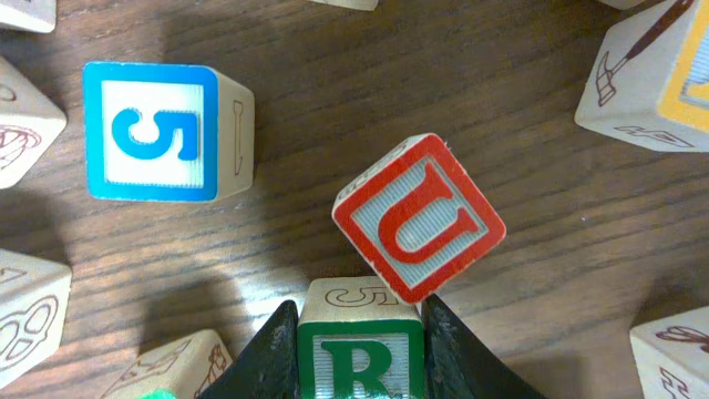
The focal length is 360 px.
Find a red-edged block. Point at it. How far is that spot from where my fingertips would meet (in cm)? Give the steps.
Where the fingertips would meet: at (349, 329), depth ≈ 9.5 cm
Red-edged block: at (414, 215), depth ≈ 8.1 cm
Ahead = object depth − fingertip depth = 8.1 − 9.5 = -1.4 cm
Right of the fingertips ≈ 1.5 cm
Down from the fingertips ≈ -3.1 cm
Total distance = √(ahead² + right² + down²) = √((-1.4)² + 1.5² + (-3.1)²) = 3.7 cm
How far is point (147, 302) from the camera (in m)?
0.116
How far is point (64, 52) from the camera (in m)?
0.106
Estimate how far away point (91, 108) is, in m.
0.079
